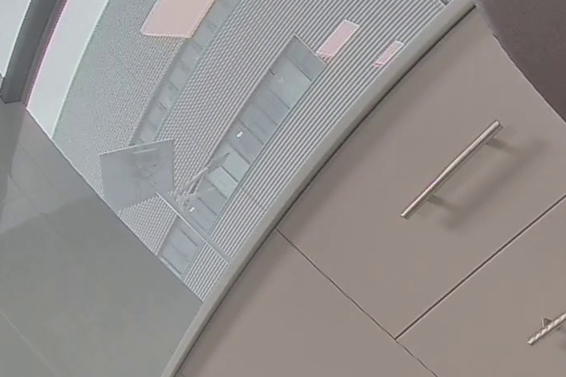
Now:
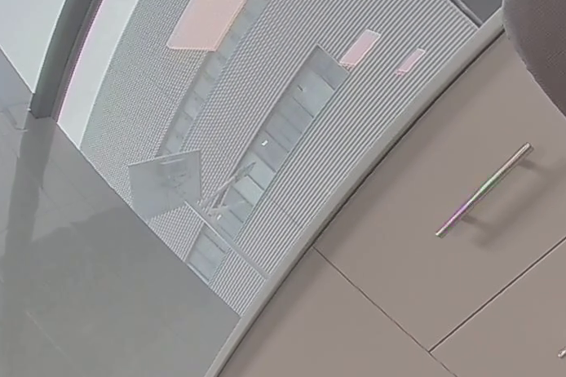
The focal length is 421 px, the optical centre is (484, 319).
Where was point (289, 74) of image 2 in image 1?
[260, 58]
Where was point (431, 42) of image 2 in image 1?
[411, 34]
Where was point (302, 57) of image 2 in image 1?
[280, 47]
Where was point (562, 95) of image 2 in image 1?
[528, 61]
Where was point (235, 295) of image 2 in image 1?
[203, 286]
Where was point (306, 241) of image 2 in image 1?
[269, 224]
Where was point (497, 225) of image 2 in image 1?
[464, 207]
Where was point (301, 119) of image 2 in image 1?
[272, 104]
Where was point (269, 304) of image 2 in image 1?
[232, 290]
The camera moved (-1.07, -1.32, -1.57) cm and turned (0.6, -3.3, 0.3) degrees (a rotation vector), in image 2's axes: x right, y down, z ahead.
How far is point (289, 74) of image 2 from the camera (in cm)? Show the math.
In image 1: (260, 58)
Lens distortion: too large to triangulate
Depth by eye ≈ 88.8 cm
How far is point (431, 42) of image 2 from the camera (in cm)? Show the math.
In image 1: (411, 34)
Lens distortion: too large to triangulate
Depth by eye ≈ 83.2 cm
